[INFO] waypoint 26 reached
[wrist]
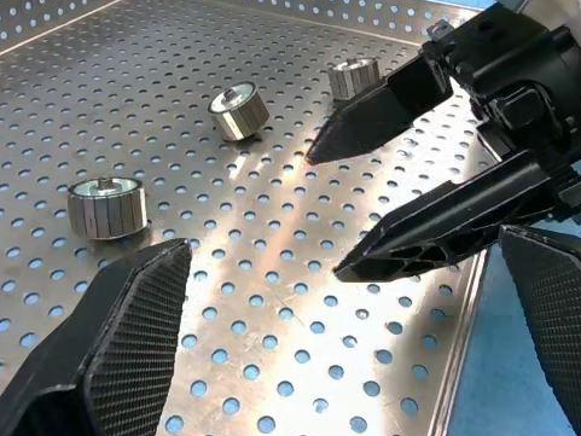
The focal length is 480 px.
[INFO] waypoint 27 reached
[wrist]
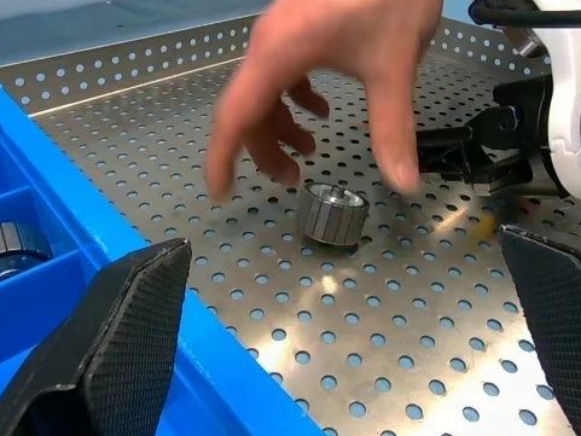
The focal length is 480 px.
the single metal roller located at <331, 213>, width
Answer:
0.037 meters
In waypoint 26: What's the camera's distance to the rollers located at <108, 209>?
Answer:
0.224 meters
